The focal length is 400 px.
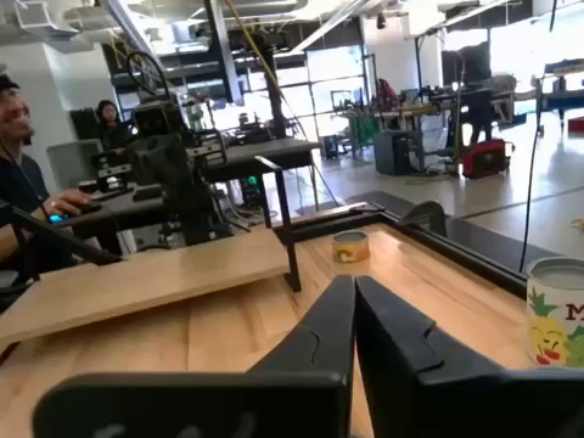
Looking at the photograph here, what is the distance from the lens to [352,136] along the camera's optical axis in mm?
4908

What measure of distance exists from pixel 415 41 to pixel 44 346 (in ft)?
16.647

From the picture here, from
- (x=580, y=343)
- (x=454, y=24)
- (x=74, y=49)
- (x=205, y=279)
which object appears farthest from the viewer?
(x=454, y=24)

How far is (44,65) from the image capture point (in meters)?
4.218

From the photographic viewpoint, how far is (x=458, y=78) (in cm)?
377.2

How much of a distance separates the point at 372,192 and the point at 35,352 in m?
3.883

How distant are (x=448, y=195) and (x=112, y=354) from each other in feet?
12.033

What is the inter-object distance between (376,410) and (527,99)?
520.5 cm

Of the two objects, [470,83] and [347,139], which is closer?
[470,83]

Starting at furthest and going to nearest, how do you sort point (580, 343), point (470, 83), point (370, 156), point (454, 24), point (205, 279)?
point (370, 156) → point (454, 24) → point (470, 83) → point (205, 279) → point (580, 343)

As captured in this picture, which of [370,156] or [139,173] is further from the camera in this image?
[370,156]

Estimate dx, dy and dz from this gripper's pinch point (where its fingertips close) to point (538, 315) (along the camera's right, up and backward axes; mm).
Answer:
(198, -66, -222)

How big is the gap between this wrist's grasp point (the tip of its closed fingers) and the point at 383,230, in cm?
68.3

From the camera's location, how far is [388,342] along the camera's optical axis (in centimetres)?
7.0

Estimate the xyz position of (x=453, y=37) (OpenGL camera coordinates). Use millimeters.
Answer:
(1929, 2173, -4585)

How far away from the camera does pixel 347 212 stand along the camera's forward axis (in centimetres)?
86.9

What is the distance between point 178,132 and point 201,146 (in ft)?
0.135

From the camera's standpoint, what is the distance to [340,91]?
4.775 meters

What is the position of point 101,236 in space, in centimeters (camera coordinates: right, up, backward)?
(-52.3, -4.9, -112.6)

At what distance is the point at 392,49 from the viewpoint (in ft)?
15.520

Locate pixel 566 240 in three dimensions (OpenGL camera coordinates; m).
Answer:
(1.777, -0.138, -2.419)

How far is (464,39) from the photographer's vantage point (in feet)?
15.019

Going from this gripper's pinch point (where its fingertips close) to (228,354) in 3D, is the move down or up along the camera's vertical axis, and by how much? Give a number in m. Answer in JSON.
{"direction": "down", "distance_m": 0.135}

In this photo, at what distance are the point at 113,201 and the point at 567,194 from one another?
3501 millimetres

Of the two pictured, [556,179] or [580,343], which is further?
[556,179]

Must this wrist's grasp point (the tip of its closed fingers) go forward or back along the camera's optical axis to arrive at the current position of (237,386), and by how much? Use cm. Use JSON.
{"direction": "back", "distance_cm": 7.3}

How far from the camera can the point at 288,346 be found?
66mm
